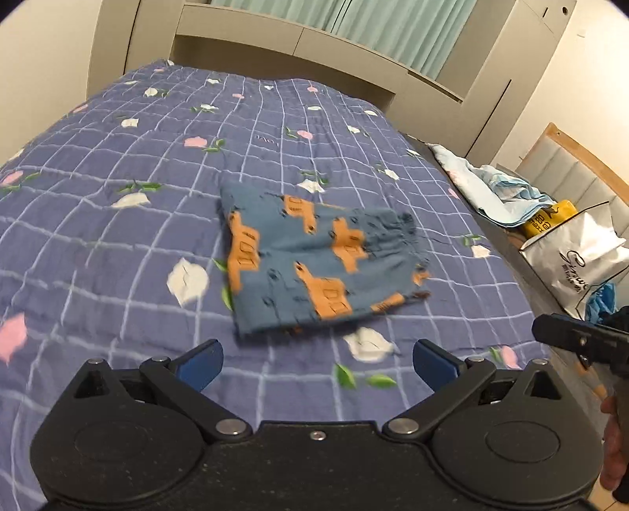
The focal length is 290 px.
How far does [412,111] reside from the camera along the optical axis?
5.390 ft

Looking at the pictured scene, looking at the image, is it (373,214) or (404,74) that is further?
(404,74)

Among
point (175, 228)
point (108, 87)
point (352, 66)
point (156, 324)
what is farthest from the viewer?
point (352, 66)

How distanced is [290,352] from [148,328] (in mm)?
125

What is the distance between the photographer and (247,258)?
0.932 feet

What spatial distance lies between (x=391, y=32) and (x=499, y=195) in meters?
1.525

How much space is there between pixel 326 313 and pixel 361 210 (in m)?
0.167

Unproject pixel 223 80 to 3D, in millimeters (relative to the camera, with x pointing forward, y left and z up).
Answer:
(837, 332, 665)

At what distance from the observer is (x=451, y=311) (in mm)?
361

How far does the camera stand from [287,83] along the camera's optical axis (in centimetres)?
100.1

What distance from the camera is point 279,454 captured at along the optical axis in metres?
0.052

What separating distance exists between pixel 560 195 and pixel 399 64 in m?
1.211

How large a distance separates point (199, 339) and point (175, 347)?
0.023 metres

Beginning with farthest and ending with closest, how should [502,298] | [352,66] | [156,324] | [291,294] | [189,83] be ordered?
[352,66]
[189,83]
[502,298]
[291,294]
[156,324]

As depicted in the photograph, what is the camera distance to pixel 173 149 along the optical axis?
16.60 inches

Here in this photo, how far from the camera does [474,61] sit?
4.745 ft

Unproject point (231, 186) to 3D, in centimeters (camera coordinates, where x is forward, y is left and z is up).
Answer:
(35.8, 11.1, 10.8)

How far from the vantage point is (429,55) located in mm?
1700

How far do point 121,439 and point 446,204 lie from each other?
0.689 metres

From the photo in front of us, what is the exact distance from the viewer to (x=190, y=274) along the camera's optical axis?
26.9cm

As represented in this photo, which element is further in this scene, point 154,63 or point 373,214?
point 154,63

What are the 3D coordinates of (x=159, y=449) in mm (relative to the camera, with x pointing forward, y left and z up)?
(47, 33, -38)

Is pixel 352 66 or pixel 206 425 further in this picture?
pixel 352 66
